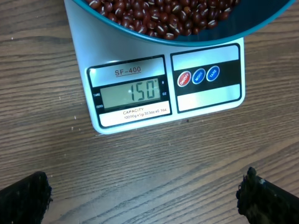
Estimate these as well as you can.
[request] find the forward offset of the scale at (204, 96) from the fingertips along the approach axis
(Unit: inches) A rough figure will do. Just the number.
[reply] 4
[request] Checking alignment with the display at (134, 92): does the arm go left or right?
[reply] left
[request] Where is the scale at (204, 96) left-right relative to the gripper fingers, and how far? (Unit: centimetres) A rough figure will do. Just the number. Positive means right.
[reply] 5
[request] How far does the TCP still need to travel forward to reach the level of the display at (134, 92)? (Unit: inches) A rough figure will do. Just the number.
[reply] 4
